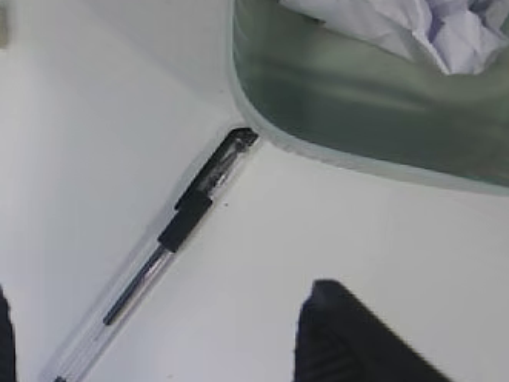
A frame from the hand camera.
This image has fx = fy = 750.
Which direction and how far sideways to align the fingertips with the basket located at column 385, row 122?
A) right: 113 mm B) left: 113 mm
A) right: 113 mm
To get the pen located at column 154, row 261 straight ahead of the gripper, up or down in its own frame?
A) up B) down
B) down
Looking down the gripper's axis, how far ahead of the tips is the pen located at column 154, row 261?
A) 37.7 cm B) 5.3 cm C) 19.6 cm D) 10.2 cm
C) 19.6 cm
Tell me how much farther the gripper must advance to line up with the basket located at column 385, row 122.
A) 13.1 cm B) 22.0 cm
B) 22.0 cm
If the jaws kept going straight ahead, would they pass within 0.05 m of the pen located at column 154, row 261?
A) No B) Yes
A) No
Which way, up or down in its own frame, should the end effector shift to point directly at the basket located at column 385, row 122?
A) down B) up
A) down
